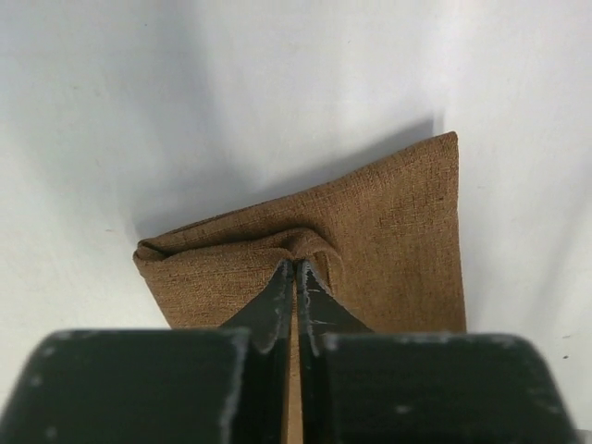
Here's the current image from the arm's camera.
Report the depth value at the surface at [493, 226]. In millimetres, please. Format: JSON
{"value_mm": 202}
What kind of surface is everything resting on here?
It is a plain, smooth white surface.
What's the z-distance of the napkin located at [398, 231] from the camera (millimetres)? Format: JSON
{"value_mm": 172}
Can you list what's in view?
A folded piece of fabric and dark gripper fingers
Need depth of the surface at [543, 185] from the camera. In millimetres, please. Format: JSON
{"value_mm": 195}
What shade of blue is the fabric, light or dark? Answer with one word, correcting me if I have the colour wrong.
Brown
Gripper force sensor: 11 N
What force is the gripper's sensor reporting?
11 N
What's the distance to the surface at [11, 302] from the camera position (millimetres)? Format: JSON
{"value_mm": 166}
